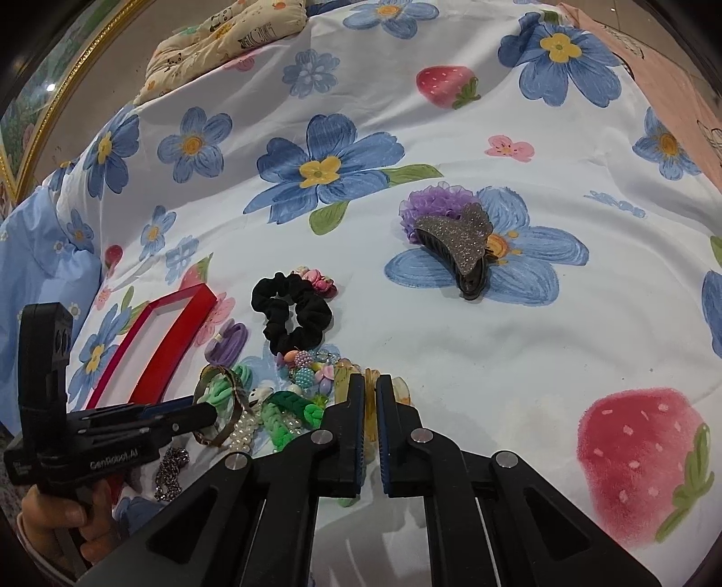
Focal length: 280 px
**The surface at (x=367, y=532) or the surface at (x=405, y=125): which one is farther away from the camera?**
the surface at (x=405, y=125)

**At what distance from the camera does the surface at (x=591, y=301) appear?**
6.0 inches

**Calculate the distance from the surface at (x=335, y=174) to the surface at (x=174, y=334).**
13.5 inches

